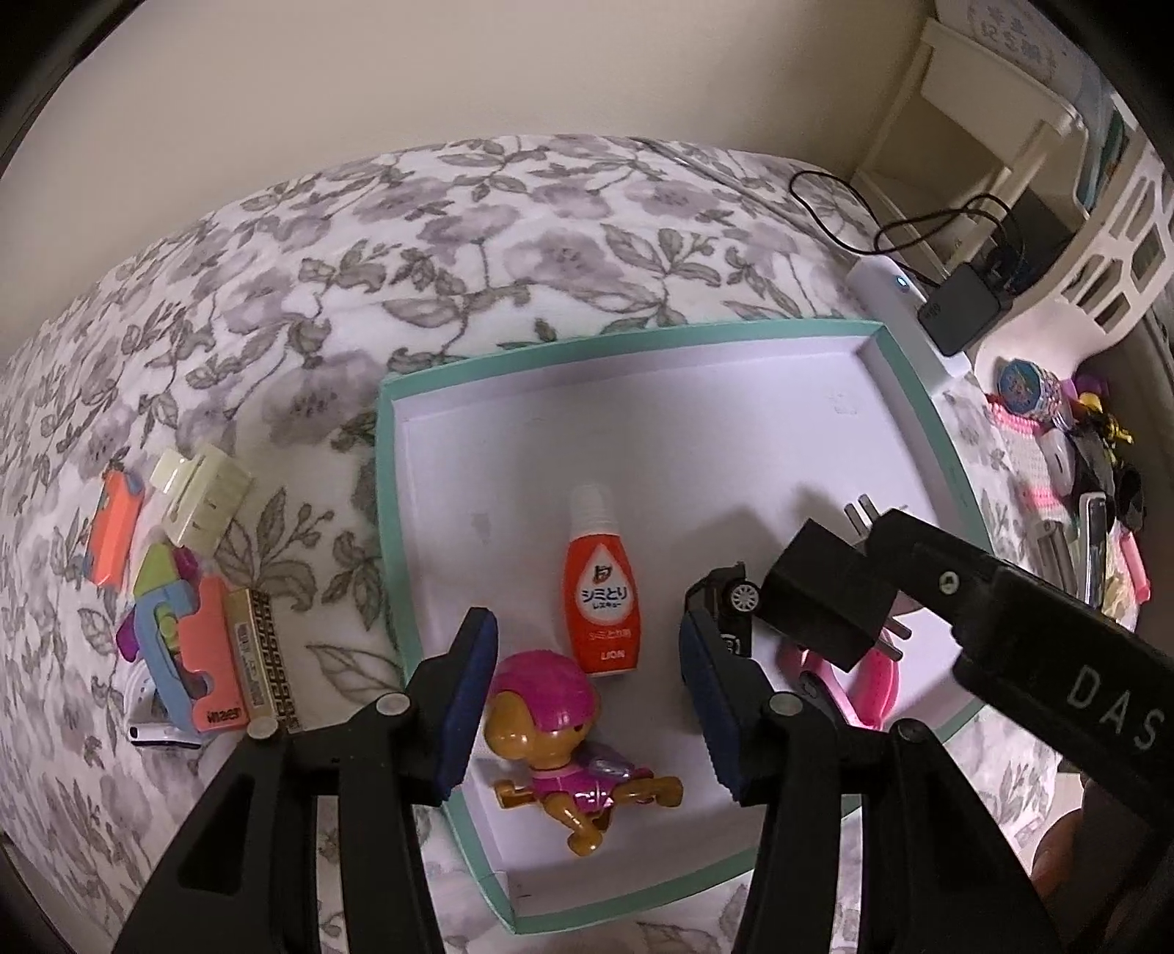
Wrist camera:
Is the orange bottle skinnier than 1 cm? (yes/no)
No
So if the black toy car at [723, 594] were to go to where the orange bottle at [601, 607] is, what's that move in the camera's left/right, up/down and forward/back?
4.5 cm to the left, 0.5 cm down, 0.5 cm forward
